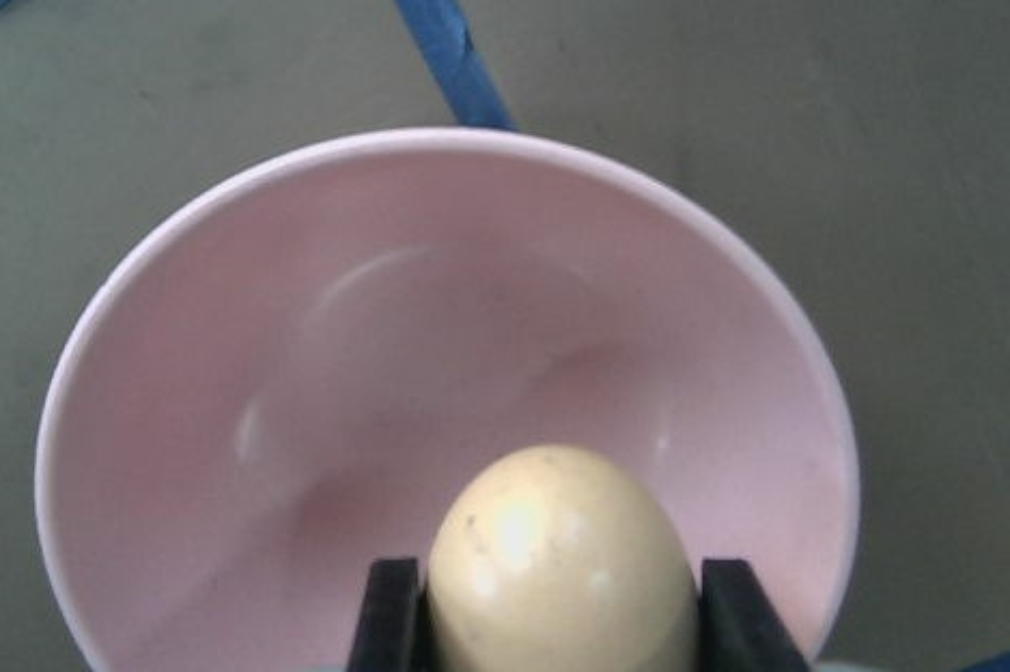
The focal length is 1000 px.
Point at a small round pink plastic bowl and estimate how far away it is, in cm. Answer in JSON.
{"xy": [377, 313], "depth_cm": 20.5}
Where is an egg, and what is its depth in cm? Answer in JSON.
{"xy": [558, 571], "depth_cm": 13.6}
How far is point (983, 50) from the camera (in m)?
0.195
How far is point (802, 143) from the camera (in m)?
0.201
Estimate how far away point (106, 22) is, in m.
0.195
